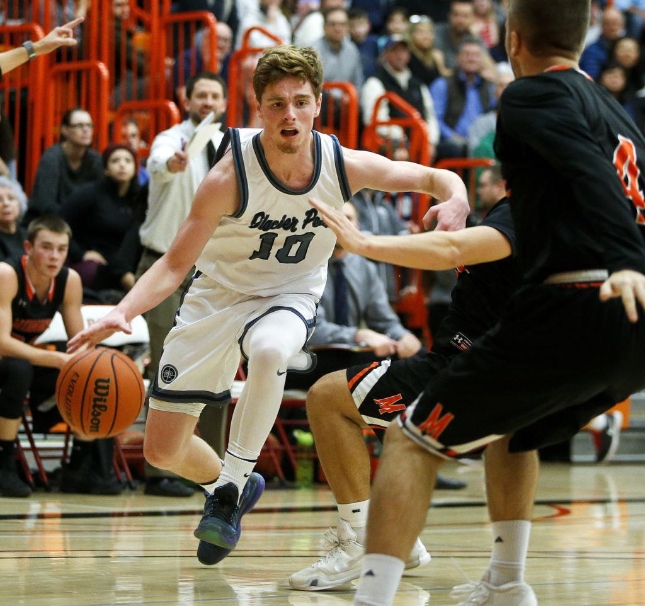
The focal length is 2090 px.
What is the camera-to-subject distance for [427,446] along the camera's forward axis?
19.3 feet

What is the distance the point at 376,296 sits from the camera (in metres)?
16.8

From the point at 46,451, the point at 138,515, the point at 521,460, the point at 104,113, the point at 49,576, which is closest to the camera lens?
the point at 521,460

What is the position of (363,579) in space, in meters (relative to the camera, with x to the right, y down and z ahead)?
(0.11, 0.75, 5.68)

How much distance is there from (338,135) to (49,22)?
306 centimetres

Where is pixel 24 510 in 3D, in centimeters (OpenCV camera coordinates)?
(-174, 121, 1220)

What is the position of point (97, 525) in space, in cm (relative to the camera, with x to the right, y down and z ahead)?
(-120, 119, 1116)

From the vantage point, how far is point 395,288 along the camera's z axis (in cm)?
2011

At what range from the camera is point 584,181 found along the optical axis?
17.8 feet

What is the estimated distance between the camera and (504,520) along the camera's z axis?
6.87m

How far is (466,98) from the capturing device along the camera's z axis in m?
25.2

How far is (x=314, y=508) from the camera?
13.2 metres

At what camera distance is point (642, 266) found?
5.39 metres

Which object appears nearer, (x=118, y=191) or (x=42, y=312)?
(x=42, y=312)

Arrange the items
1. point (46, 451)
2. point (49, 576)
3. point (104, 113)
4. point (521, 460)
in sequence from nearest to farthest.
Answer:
point (521, 460) < point (49, 576) < point (46, 451) < point (104, 113)

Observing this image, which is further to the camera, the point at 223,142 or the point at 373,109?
the point at 373,109

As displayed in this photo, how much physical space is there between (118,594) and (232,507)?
86 centimetres

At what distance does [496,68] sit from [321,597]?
1960 cm

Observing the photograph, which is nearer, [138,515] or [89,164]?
[138,515]

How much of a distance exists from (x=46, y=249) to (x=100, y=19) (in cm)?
756

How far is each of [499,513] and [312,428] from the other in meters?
1.76

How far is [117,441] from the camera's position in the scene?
14750 mm

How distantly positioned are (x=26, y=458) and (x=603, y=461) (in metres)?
7.15
